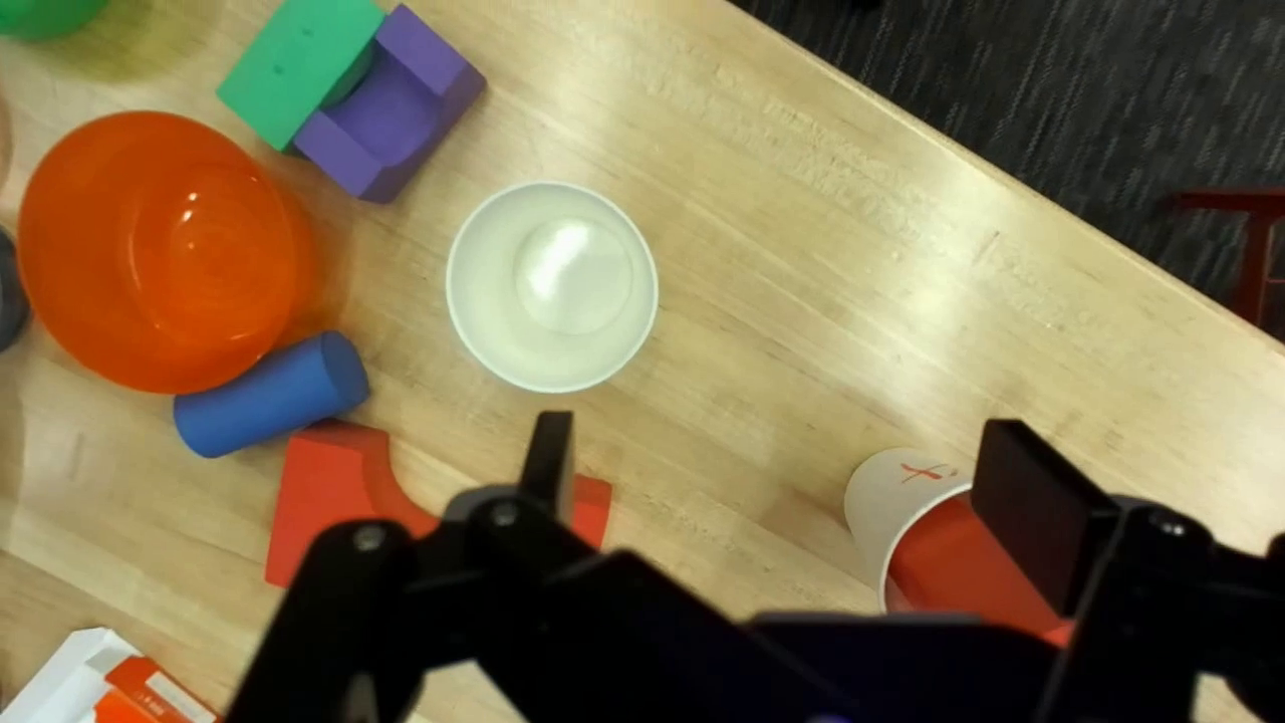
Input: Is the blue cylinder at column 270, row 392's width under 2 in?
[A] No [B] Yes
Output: B
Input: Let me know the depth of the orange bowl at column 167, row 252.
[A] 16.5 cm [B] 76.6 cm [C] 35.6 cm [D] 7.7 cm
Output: C
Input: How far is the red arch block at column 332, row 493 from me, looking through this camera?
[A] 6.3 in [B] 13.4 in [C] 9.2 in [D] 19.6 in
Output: B
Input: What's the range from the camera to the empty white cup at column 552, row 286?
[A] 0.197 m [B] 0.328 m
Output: B
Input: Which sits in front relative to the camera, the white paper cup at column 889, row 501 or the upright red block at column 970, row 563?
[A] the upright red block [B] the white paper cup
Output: A
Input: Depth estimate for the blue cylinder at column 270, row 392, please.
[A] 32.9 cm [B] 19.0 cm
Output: A
